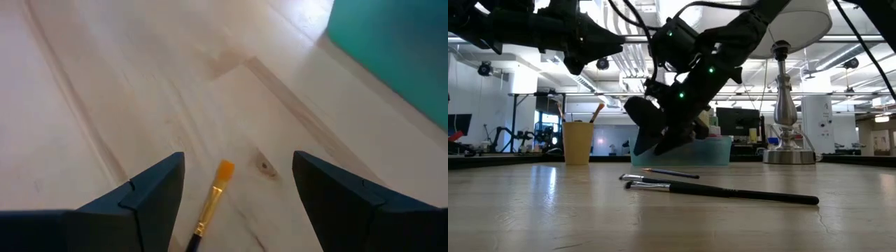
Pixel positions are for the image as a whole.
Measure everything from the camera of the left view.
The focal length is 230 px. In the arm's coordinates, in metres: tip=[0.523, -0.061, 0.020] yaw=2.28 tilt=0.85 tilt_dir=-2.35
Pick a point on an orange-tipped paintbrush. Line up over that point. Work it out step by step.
Orange-tipped paintbrush: at (211, 199)
Where the gripper would land: (244, 175)
Error right in the picture ≈ -0.018 m
Error up in the picture ≈ -0.013 m
Picture right, in the arm's axes = (cos(yaw), sin(yaw)) = (cos(2.28), sin(2.28)) = (-0.651, 0.759)
Picture up, in the arm's axes = (-sin(yaw), cos(yaw)) = (-0.759, -0.651)
Move = error right × picture right + error up × picture up = -0.018 × (-0.651, 0.759) + (-0.013) × (-0.759, -0.651) = (0.022, -0.005) m
Goal = tip + move = (0.523, -0.061) + (0.022, -0.005) = (0.545, -0.066) m
Length of the move = √(0.022² + (-0.005)²) = 0.023 m
Already lined up (within 0.02 m)? 0.023 ≥ 0.02, so no
